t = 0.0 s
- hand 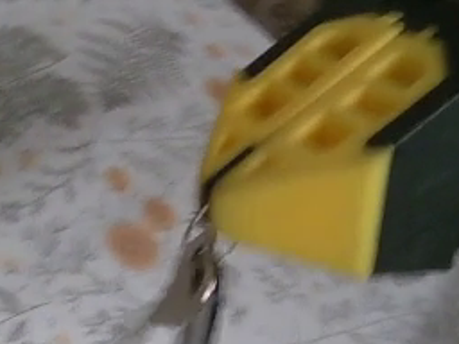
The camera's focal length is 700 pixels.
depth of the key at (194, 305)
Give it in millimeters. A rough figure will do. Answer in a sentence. The range from the camera to the key at (194, 305) is 169 millimeters.
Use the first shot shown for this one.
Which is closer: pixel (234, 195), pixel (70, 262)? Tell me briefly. Depth-wise, of pixel (234, 195) and pixel (70, 262), the nearer is pixel (234, 195).
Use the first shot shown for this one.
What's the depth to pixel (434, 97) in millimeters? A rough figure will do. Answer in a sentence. From where the picture was taken, pixel (434, 97) is about 159 millimeters away.
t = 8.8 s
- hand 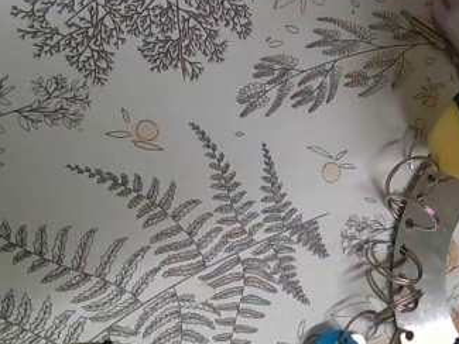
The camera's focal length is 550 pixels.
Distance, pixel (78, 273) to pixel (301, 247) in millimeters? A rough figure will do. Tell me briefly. The distance of pixel (78, 273) from pixel (301, 247) is about 80 millimeters.
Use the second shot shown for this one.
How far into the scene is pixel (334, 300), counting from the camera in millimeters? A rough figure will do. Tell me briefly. The camera's distance to pixel (334, 300) comes out to 207 millimeters.
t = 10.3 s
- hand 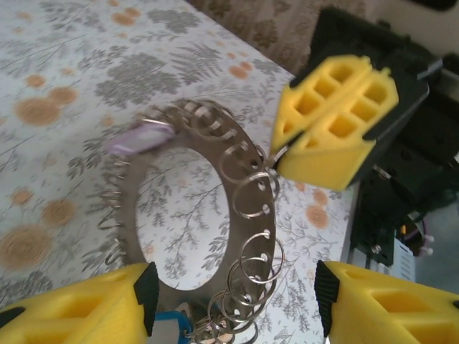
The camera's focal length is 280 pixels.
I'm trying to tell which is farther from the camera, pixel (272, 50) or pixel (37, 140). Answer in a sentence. Between pixel (272, 50) and pixel (37, 140), the one lying at greater depth is pixel (272, 50).
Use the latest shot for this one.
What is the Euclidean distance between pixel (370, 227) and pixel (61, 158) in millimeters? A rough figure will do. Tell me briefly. Between pixel (370, 227) and pixel (61, 158), the distance is 443 millimeters.
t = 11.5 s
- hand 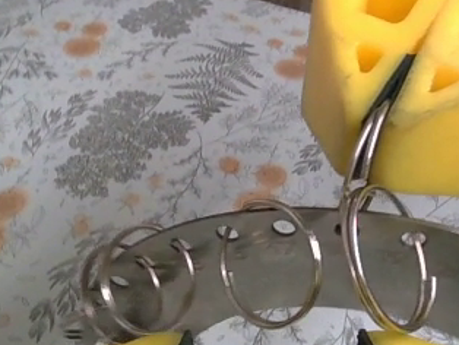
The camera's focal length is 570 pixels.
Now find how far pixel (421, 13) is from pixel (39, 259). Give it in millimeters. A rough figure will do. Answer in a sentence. In the real scene, pixel (39, 259) and pixel (421, 13) are separated by 387 millimeters, point to point.
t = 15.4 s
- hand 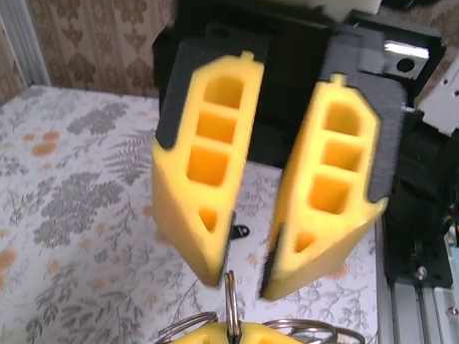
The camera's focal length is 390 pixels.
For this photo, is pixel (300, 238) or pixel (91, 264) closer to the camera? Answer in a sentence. Looking at pixel (300, 238) and pixel (91, 264), what sits nearer the lens is pixel (300, 238).
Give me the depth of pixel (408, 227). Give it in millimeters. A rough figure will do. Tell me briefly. The range from the camera to pixel (408, 227) is 472 millimeters.
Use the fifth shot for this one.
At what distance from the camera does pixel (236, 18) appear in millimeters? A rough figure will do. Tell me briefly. Pixel (236, 18) sits 131 millimeters from the camera.
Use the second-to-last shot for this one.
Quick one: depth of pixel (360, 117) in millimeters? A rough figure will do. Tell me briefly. In camera coordinates, pixel (360, 117) has a depth of 92 millimeters.
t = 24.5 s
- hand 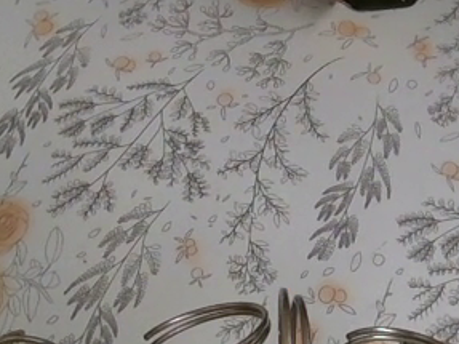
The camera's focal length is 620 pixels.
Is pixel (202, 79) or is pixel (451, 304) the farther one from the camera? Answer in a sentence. Looking at pixel (202, 79) and pixel (451, 304), the one further back is pixel (202, 79).
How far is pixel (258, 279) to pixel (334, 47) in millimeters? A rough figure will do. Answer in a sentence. In the real scene, pixel (258, 279) and pixel (334, 47) are separated by 160 millimeters, point to point.
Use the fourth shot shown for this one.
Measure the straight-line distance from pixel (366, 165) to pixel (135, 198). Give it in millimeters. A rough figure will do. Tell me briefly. Pixel (366, 165) and pixel (135, 198) are 401 millimeters apart.
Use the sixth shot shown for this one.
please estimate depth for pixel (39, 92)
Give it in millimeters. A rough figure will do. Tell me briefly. Pixel (39, 92) lies at roughly 374 millimeters from the camera.
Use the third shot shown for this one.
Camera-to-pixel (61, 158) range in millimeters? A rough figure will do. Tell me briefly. The image puts pixel (61, 158) at a depth of 316 millimeters.
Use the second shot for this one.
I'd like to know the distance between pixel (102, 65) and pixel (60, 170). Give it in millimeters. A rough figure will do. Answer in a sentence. Taking depth into account, pixel (102, 65) and pixel (60, 170) are 37 millimeters apart.
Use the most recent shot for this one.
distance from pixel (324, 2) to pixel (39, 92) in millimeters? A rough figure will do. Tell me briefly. The distance from pixel (324, 2) to pixel (39, 92) is 186 millimeters.
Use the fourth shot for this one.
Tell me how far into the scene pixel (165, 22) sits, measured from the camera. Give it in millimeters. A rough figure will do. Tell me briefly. In camera coordinates, pixel (165, 22) has a depth of 696 millimeters.
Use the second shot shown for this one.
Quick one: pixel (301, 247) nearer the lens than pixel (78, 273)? No.
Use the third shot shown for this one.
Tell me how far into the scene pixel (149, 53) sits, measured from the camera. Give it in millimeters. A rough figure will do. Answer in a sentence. Relative to the camera, pixel (149, 53) sits at a depth of 495 millimeters.
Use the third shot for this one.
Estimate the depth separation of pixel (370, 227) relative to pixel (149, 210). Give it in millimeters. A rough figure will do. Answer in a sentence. With pixel (149, 210) set to zero depth, pixel (370, 227) sits at 119 millimeters.
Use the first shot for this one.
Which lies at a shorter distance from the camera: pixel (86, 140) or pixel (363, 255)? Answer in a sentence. Between pixel (86, 140) and pixel (363, 255), the one closer to the camera is pixel (363, 255).
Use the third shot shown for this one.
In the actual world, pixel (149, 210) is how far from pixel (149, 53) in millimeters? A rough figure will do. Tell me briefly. As the crow flies, pixel (149, 210) to pixel (149, 53) is 316 millimeters.
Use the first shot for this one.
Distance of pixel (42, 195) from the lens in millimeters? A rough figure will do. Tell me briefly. From the lens, pixel (42, 195) is about 443 millimeters away.
